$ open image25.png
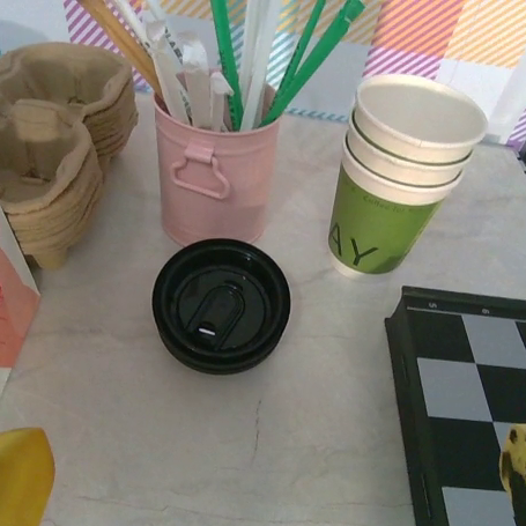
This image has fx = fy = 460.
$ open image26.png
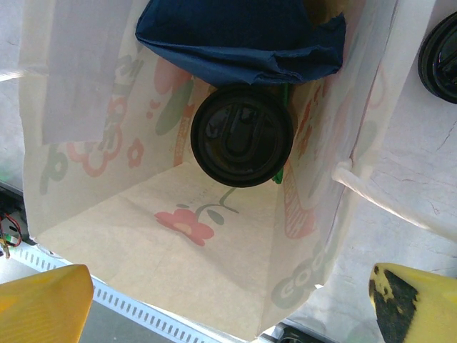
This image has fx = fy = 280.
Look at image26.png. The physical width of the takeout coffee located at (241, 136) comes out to 8.6 centimeters.
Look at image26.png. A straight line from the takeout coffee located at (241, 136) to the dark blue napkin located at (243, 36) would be 7.7 centimeters long.
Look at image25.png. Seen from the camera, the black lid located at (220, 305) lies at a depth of 31.4 centimeters.
